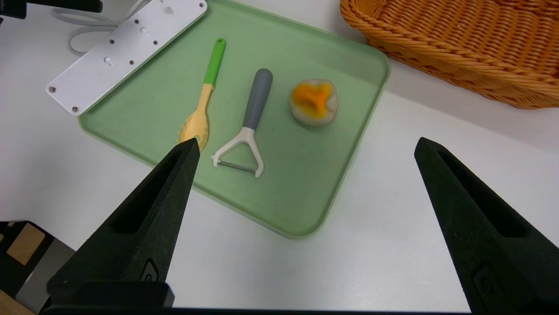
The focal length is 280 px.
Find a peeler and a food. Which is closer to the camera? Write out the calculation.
Peeler: at (263, 78), depth ≈ 37.1 cm
Food: at (313, 101), depth ≈ 33.0 cm
Comparison: 33.0 < 37.1
Closer: food
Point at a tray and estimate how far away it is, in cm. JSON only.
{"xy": [136, 118], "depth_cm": 40.4}
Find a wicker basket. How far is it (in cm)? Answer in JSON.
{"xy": [482, 43], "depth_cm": 35.6}
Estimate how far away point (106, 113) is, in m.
0.413
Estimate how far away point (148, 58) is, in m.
0.400
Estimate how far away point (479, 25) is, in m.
0.364
